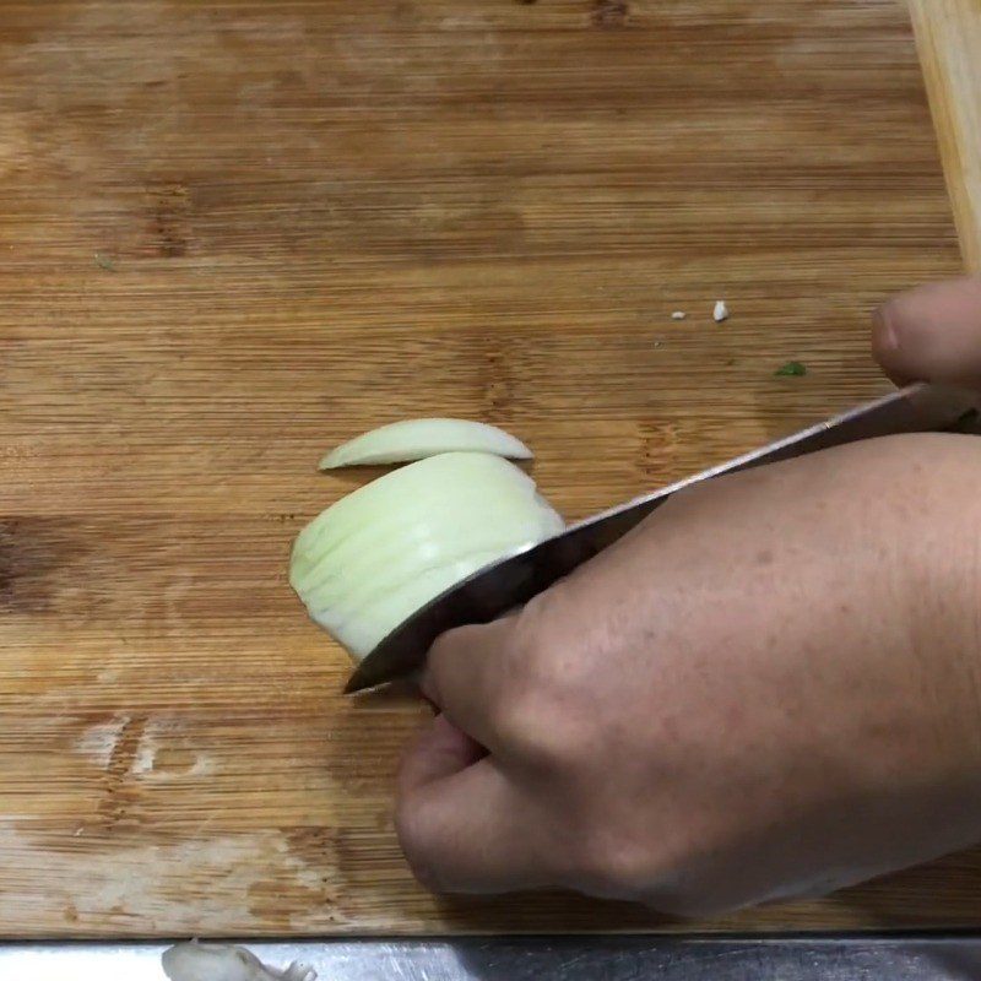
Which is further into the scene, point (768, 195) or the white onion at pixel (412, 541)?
Point (768, 195)
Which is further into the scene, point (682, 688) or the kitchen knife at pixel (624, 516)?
The kitchen knife at pixel (624, 516)
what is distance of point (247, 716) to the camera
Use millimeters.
421 mm
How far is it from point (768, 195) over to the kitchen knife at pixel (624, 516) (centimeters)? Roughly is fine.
15 cm
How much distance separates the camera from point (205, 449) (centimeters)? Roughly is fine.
45 cm
